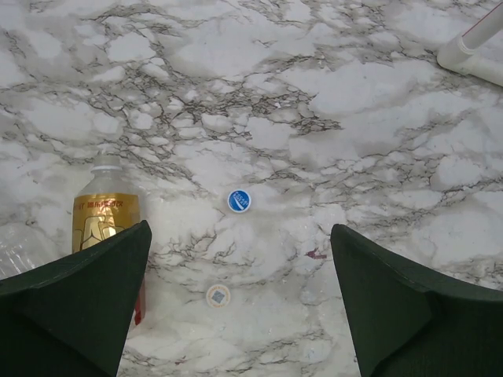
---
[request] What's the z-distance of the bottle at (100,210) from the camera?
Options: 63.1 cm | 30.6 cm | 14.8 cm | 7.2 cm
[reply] 30.6 cm
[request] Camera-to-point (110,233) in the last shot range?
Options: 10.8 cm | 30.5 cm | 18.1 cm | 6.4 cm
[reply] 30.5 cm
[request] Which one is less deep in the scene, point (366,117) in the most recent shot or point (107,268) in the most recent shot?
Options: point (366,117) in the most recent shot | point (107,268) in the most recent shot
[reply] point (107,268) in the most recent shot
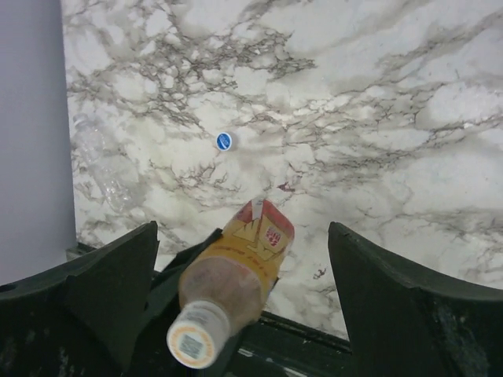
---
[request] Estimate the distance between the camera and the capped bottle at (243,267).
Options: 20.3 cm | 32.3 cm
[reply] 20.3 cm
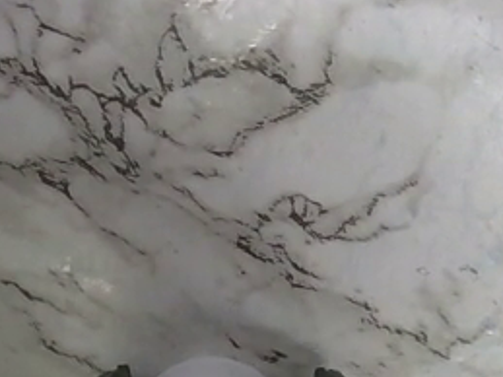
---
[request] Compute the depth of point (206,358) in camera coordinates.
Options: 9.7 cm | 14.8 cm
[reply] 14.8 cm
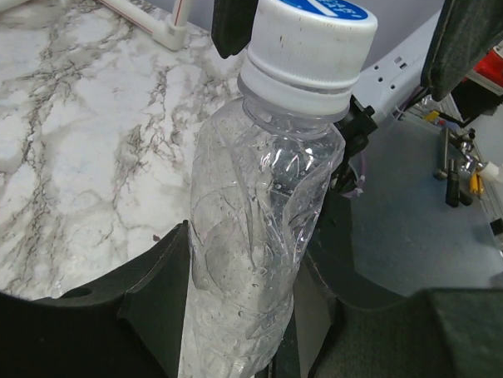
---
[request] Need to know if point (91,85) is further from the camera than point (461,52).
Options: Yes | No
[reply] Yes
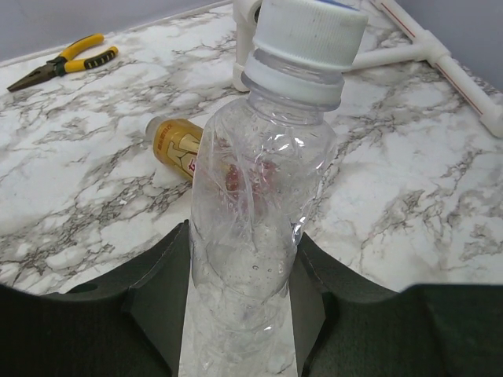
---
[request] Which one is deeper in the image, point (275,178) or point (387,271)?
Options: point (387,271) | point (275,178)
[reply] point (387,271)
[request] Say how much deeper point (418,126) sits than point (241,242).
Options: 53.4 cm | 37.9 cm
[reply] 37.9 cm
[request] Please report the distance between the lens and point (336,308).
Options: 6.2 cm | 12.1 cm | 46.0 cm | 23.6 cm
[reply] 6.2 cm
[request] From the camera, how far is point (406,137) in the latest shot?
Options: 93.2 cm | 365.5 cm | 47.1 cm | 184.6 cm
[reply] 47.1 cm
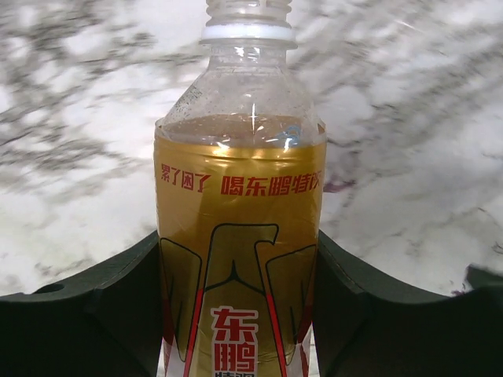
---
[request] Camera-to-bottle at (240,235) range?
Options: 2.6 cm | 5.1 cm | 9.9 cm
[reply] 9.9 cm
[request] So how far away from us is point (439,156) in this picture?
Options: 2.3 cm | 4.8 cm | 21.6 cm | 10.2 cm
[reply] 21.6 cm
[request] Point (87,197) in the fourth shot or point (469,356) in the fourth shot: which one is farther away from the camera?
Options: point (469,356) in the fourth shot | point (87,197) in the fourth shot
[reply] point (87,197) in the fourth shot
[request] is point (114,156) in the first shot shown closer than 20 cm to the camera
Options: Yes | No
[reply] No
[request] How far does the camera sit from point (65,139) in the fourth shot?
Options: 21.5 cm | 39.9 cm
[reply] 39.9 cm
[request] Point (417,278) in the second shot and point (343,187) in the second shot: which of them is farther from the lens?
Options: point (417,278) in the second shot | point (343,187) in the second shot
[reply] point (343,187) in the second shot
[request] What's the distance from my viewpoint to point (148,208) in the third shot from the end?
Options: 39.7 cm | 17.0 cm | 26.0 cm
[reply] 39.7 cm
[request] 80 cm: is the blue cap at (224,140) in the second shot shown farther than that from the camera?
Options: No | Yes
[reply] No
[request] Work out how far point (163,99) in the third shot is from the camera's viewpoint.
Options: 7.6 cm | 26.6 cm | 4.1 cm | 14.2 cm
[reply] 14.2 cm
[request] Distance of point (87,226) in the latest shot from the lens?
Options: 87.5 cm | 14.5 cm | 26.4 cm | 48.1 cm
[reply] 26.4 cm
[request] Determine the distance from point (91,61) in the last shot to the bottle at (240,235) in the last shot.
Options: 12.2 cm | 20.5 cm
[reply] 20.5 cm
